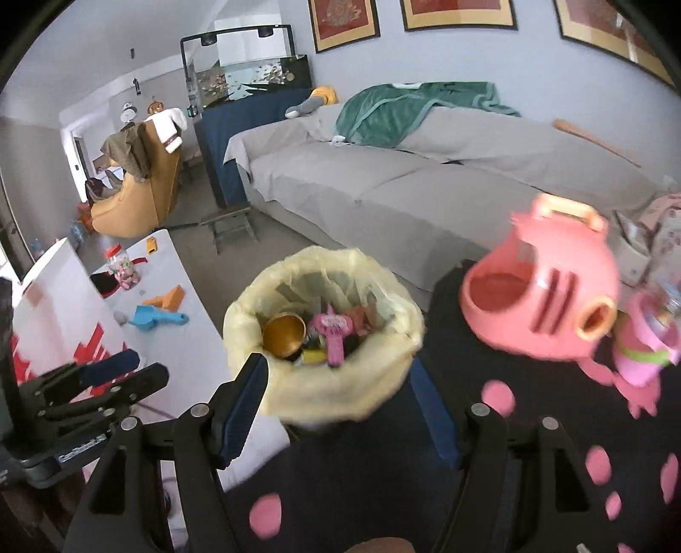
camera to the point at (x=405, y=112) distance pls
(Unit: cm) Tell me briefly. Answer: The range from the camera to the point at (x=405, y=112) is 110.3 centimetres.
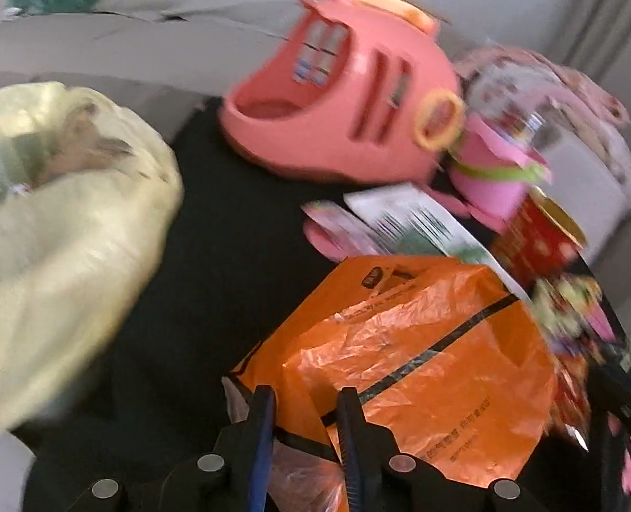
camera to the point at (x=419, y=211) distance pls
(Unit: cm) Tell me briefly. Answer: The range from the camera to the point at (x=419, y=211) is 26.3 centimetres.
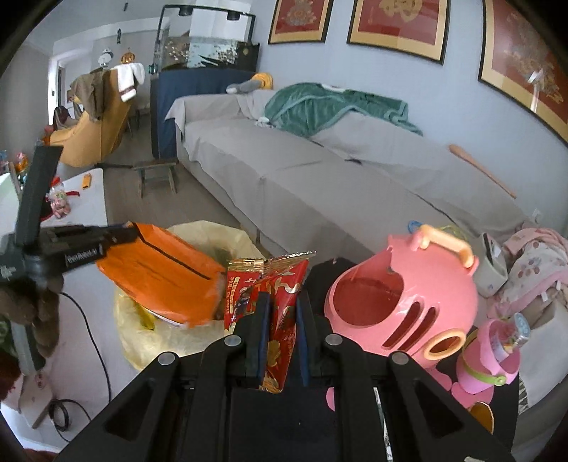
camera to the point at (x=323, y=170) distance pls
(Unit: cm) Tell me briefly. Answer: The range from the camera to the point at (x=323, y=170) is 93.7 centimetres.
